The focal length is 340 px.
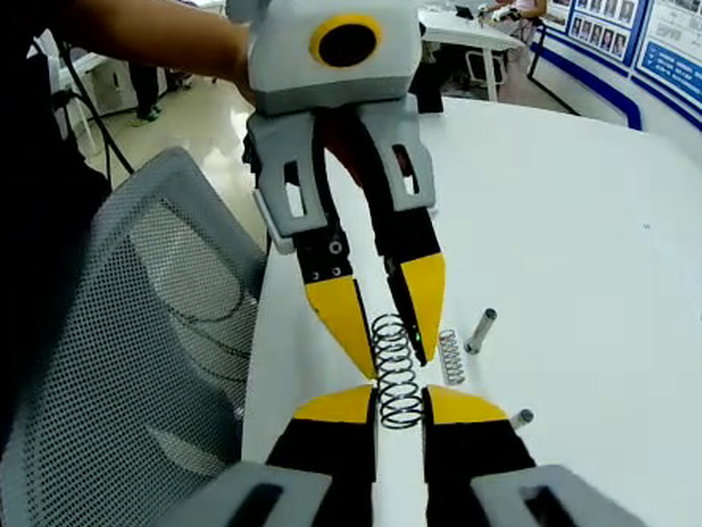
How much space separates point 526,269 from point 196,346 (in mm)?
370

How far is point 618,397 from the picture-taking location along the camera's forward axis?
0.779 ft

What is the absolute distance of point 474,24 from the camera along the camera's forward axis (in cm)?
203.4

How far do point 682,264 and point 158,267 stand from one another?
2.339ft

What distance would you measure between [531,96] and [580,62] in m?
0.738

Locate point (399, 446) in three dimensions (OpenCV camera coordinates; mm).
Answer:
(33, 149, 239)

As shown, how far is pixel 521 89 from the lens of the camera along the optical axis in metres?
2.134

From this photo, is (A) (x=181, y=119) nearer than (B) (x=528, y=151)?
No

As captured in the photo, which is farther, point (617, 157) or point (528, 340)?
point (617, 157)

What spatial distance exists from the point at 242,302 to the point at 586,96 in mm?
3539

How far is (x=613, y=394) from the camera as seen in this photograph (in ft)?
0.790

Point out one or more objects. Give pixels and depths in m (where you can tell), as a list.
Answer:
- mesh chair (159, 329)
- pin (478, 329): 0.268 m

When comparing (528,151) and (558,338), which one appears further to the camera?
(528,151)

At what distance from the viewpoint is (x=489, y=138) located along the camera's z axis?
1.905ft

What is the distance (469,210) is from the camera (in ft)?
1.419

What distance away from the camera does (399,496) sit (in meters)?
0.211

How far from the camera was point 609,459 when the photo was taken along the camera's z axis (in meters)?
0.198

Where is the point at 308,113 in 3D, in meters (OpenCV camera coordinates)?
(-0.022, -0.071, 0.148)
